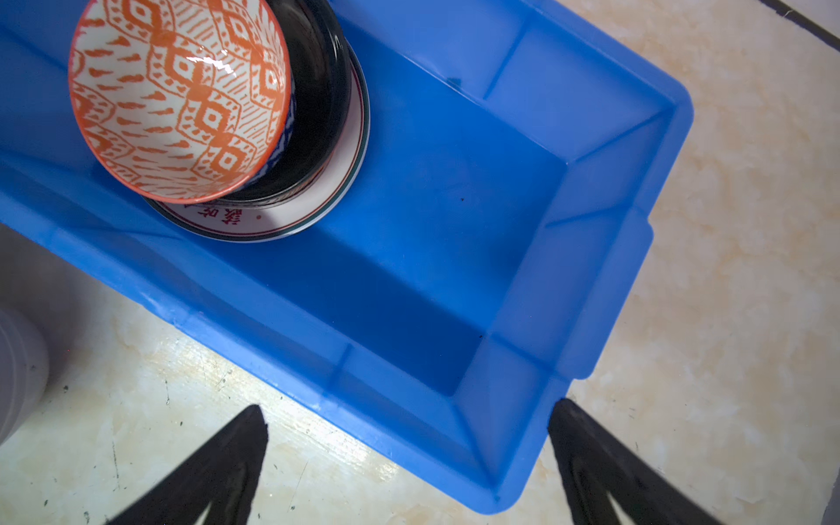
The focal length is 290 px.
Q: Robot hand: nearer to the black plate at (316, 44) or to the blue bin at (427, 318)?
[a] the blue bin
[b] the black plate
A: [a] the blue bin
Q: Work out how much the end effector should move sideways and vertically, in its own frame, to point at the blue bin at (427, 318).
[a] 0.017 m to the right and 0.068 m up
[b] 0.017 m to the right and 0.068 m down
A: [b] 0.017 m to the right and 0.068 m down
